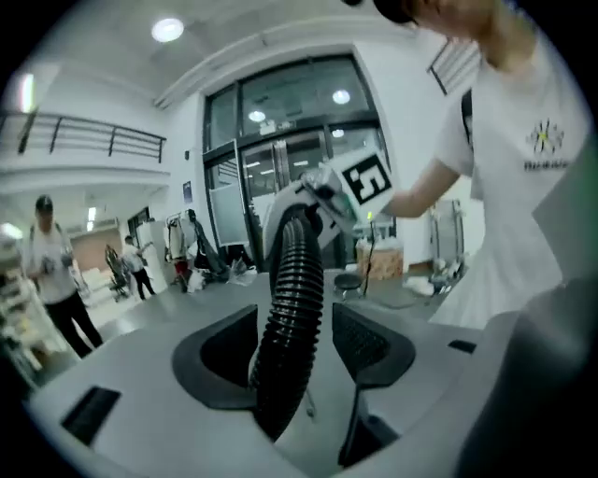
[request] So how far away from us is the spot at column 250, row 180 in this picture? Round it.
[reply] 261 centimetres
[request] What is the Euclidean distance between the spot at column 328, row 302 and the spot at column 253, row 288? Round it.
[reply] 130 centimetres
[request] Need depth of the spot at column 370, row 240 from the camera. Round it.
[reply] 223 centimetres
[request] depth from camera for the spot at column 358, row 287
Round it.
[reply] 164 centimetres
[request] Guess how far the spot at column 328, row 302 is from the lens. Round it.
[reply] 171 centimetres
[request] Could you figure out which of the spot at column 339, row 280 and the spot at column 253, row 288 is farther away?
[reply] the spot at column 253, row 288
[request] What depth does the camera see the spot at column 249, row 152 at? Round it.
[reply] 248 centimetres
